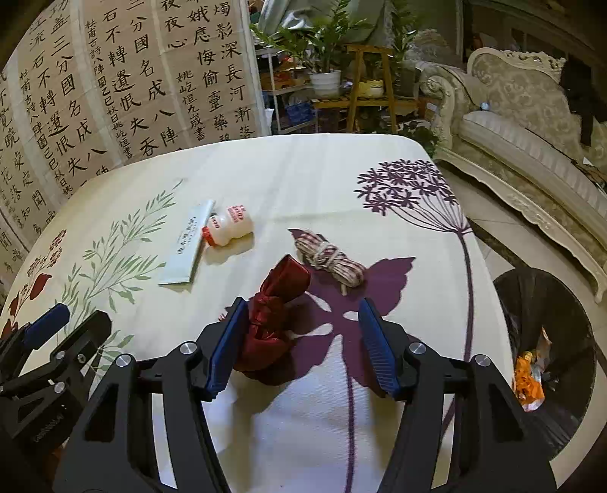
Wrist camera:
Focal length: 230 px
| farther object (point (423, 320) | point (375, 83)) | Point (375, 83) |
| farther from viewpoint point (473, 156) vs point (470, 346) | Point (473, 156) |
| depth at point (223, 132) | 86.3 centimetres |
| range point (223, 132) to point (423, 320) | 99.4 centimetres |
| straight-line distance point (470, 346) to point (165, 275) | 22.9 centimetres |
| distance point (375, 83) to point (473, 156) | 74.1 centimetres |
